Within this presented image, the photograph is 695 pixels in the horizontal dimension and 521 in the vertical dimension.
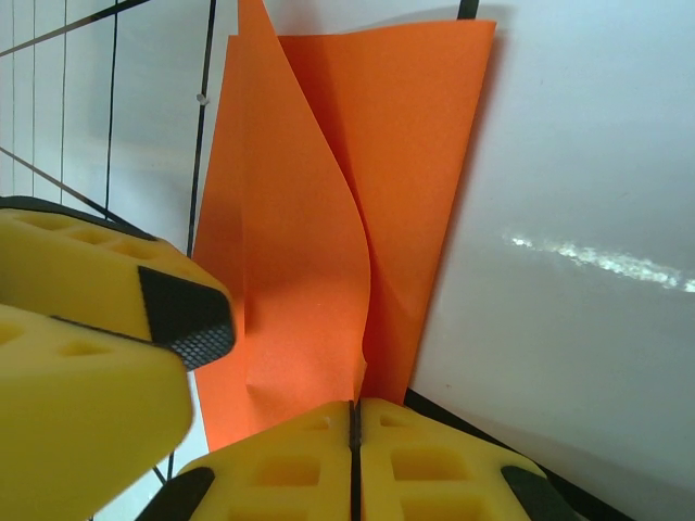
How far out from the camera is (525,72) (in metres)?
0.07

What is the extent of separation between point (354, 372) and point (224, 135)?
0.284 feet

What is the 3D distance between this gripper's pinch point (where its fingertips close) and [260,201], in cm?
5.6

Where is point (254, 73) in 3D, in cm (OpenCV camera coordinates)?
(-2.2, -4.5, 10.0)

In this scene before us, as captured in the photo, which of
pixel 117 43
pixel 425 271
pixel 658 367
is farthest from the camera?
pixel 117 43

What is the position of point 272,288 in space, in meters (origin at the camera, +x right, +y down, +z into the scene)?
(-0.018, 0.006, 0.105)

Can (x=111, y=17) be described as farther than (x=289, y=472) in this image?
Yes

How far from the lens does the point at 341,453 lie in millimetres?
67

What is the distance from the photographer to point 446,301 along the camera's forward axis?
8.2cm

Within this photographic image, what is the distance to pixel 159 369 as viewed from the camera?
65 mm

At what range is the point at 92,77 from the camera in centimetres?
23.4

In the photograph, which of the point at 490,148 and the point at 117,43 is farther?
the point at 117,43

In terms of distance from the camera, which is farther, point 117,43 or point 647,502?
point 117,43

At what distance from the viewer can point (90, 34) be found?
0.770 feet

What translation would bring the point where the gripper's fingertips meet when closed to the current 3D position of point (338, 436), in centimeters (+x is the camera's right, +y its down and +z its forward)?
(-0.4, -0.5, -2.0)

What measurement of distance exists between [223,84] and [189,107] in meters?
0.03

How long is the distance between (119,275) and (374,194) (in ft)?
0.20

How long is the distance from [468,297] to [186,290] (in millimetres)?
61

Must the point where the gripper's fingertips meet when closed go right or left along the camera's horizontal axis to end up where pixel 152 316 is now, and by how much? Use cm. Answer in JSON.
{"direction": "left", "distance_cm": 4.6}

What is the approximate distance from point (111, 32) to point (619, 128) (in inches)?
9.37

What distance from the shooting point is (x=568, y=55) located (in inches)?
2.57

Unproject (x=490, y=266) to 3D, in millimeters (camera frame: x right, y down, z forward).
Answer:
(25, 0, 76)

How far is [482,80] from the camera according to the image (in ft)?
0.24

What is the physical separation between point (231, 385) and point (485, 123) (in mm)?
102

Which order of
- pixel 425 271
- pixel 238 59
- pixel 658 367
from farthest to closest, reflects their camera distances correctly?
pixel 238 59, pixel 425 271, pixel 658 367

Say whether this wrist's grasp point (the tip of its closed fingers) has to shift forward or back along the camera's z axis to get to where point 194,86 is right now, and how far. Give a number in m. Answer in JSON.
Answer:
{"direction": "forward", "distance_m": 0.058}

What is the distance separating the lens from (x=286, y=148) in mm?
97
